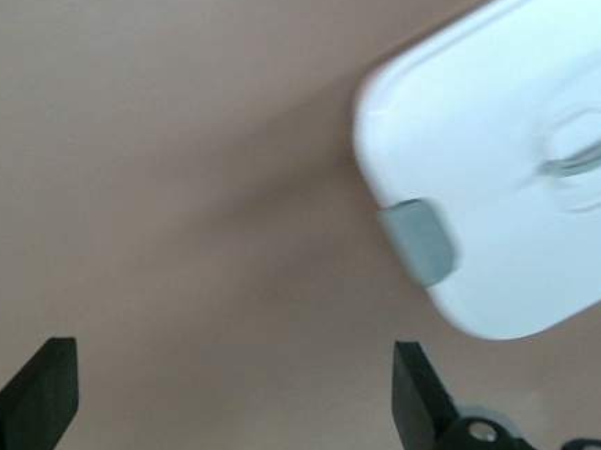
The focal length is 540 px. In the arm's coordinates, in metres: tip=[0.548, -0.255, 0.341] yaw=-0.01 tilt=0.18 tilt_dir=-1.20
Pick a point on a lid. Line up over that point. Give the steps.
Lid: at (532, 144)
Where the gripper would land: (234, 126)
Gap right in the image ~ 0.206 m
Gap up in the image ~ 0.010 m, after correcting for the viewing angle (in raw pixels, the point is below the landing spot)
Image right, in the arm's axes = (cos(yaw), sin(yaw)) = (cos(-0.01), sin(-0.01)) = (1.000, -0.010)
Image up, in the arm's axes = (-sin(yaw), cos(yaw)) = (0.010, 1.000)
Move = gap right * image right + gap up * image up = 0.206 * (1.000, -0.010) + 0.010 * (0.010, 1.000) = (0.206, 0.008) m
Goal = tip + move = (0.548, -0.255) + (0.206, 0.008) = (0.754, -0.247) m
Length of the move = sqrt(0.206**2 + 0.008**2) = 0.206 m
Lined up to begin with (within 0.02 m)? 0.206 >= 0.02, so no
